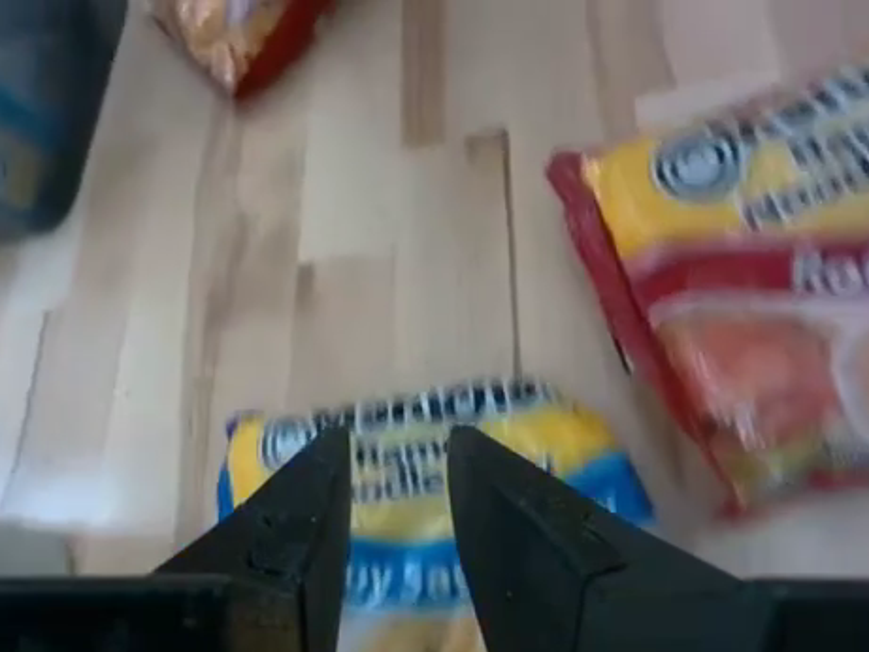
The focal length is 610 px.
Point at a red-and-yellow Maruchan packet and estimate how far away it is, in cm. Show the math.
Position in the image: (756, 217)
Opposite edges: (744, 106), (866, 481)
Span in the image = √((866 - 744)² + (481 - 106)²) = 394 px
Actual span ≈ 10.2 cm
Distance from the camera = focal length × actual span / span in the image = 610 × 10.2 / 394 = 15.8 cm
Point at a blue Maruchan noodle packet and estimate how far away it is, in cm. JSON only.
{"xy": [408, 634], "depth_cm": 14.9}
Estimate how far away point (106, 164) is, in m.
0.326
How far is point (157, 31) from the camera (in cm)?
34.8
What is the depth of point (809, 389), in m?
0.143
